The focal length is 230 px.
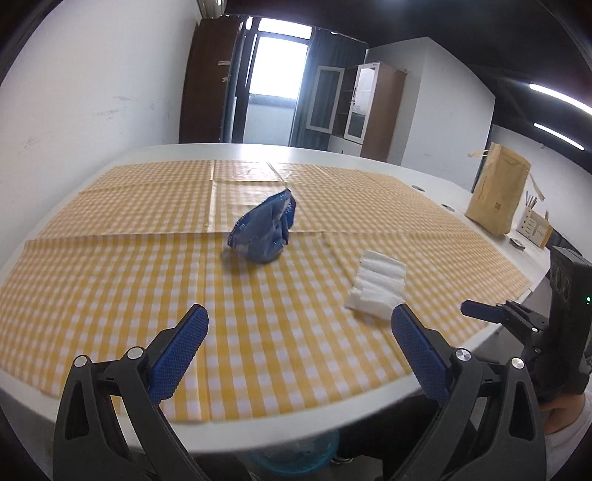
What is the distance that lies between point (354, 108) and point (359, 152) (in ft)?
2.12

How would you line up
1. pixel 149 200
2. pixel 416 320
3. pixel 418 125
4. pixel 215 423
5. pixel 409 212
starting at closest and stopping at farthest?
pixel 416 320
pixel 215 423
pixel 149 200
pixel 409 212
pixel 418 125

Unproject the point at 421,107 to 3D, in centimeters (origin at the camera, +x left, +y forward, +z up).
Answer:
(-139.9, 196.1, 156.4)

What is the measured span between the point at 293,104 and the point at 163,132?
2469 millimetres

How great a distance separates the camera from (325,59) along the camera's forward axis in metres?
2.52

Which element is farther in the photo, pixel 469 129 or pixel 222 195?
pixel 469 129

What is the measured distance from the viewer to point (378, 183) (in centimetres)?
81.0

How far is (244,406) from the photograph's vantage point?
5.63 inches

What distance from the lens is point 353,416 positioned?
147mm

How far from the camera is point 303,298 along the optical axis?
10.29 inches

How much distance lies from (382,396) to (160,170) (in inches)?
29.15

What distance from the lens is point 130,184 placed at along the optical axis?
0.47 meters

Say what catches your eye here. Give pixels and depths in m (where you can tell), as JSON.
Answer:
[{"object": "yellow-and-white checked tablecloth", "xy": [110, 266], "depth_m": 0.230}, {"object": "brown paper bag", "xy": [496, 192]}]

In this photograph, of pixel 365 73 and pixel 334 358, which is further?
pixel 365 73

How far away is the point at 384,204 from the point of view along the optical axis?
24.12 inches

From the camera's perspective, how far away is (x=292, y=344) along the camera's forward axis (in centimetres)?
20.5

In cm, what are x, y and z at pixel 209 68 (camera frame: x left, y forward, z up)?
(87.8, 162.2, 175.4)

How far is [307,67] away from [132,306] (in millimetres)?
3599
